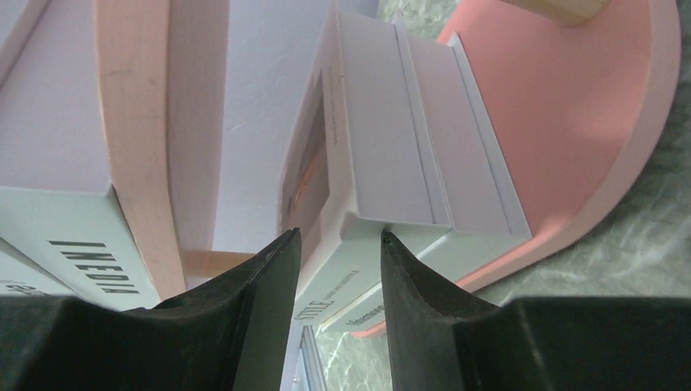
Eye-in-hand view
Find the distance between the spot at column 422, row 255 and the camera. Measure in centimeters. It's about 17.4 cm away.
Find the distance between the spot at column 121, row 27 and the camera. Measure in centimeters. It's about 7.7 cm away.
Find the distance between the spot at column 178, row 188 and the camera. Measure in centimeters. It's about 11.7 cm away.
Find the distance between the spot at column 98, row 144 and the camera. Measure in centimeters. It's about 10.6 cm away.
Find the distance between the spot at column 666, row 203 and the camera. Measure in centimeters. It's about 13.9 cm away.
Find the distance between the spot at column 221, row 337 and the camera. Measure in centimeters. It's about 6.1 cm away.
